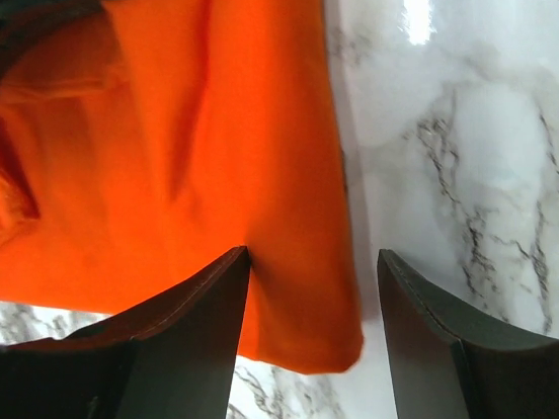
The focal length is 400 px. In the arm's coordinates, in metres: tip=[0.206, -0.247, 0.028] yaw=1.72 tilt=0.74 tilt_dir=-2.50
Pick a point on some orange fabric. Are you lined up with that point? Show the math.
Orange fabric: at (172, 133)
Going straight down, the gripper lands at: (309, 258)
Error right in the image ≈ -0.052 m
Error up in the image ≈ 0.046 m
Image right, in the arm's axes = (cos(yaw), sin(yaw)) = (cos(1.72), sin(1.72)) = (-0.149, 0.989)
Image up, in the arm's axes = (-sin(yaw), cos(yaw)) = (-0.989, -0.149)
Move = error right × image right + error up × image up = -0.052 × (-0.149, 0.989) + 0.046 × (-0.989, -0.149) = (-0.038, -0.058) m
Goal = tip + move = (0.206, -0.247) + (-0.038, -0.058) = (0.168, -0.305) m
Distance to move = √((-0.038)² + (-0.058)²) = 0.069 m
Lined up (within 0.02 m)? 0.069 ≥ 0.02, so no
